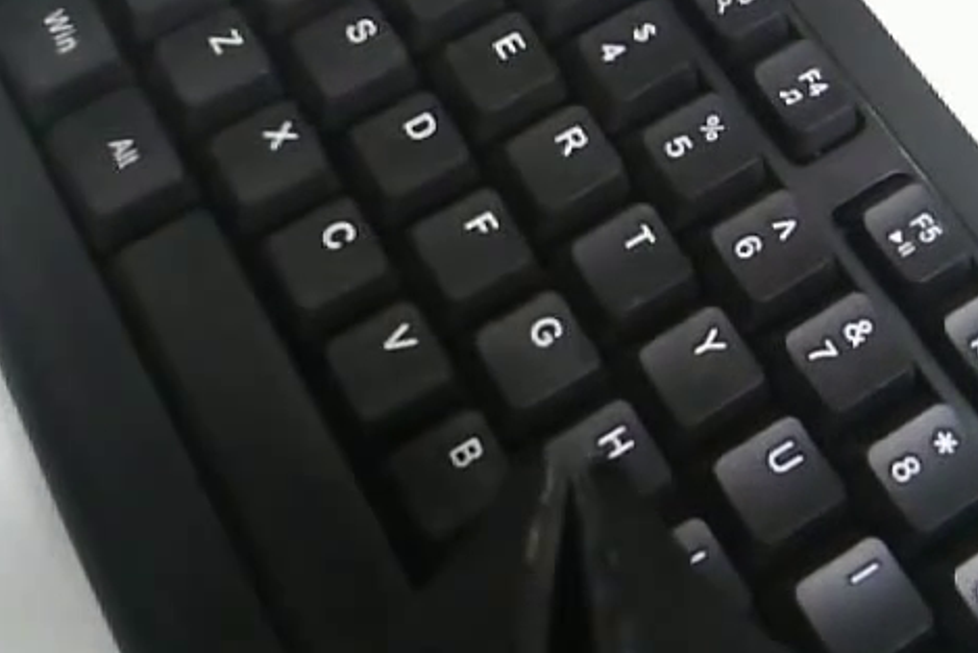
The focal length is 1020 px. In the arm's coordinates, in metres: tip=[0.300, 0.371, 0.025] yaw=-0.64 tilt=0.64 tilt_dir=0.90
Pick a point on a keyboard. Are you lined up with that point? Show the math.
Keyboard: at (372, 172)
Where the gripper would land, going straight down: (559, 589)
Offset right in the image ~ -0.028 m
Offset up in the image ~ 0.060 m
Image right, in the arm's axes = (cos(yaw), sin(yaw)) = (cos(-0.64), sin(-0.64)) = (0.802, -0.597)
Image up, in the arm's axes = (-sin(yaw), cos(yaw)) = (0.597, 0.802)
Move = offset right * image right + offset up * image up = -0.028 * (0.802, -0.597) + 0.060 * (0.597, 0.802) = (0.013, 0.065) m
New position = tip + move = (0.300, 0.371) + (0.013, 0.065) = (0.313, 0.436) m
Length of the move = sqrt(0.013**2 + 0.065**2) = 0.066 m
Lined up (within 0.02 m)? 0.066 >= 0.02, so no
